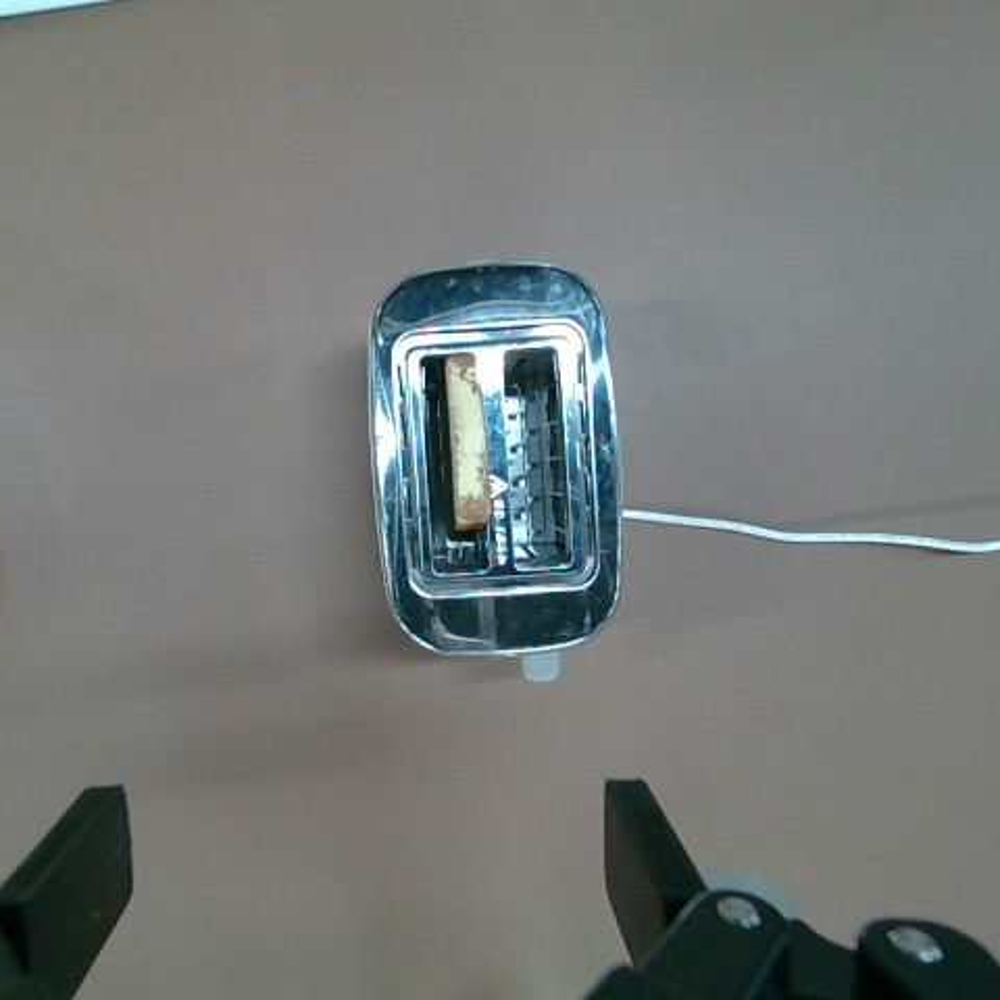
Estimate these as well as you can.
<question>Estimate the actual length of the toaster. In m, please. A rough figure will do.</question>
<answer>Around 0.25 m, longest side.</answer>
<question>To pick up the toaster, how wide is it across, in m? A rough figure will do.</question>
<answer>Probably around 0.16 m.</answer>
